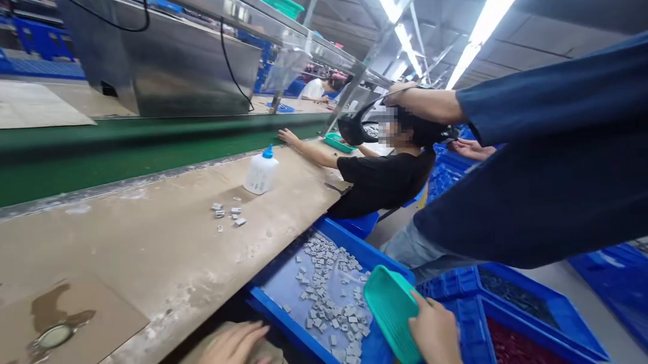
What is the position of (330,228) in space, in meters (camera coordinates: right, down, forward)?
(0.021, 0.257, 0.786)

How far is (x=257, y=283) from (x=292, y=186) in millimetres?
415

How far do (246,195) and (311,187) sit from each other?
9.82 inches

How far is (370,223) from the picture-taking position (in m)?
1.072

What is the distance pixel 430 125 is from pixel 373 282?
0.740m

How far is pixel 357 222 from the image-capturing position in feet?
3.366

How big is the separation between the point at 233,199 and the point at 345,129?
45.7 centimetres

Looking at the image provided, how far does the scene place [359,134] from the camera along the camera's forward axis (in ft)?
2.210

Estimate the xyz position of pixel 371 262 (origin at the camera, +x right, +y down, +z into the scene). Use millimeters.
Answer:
(169, 389, 710)

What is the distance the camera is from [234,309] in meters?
0.635

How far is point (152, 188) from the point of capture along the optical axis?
16.22 inches

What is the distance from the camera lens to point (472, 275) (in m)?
1.345

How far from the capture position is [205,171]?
1.781ft

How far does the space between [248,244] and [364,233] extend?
0.714 m

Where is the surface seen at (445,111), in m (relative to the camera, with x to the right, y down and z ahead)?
(0.273, -0.214, 0.508)

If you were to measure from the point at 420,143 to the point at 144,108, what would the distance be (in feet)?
3.554

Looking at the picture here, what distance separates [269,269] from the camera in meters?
0.563

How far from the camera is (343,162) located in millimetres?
820
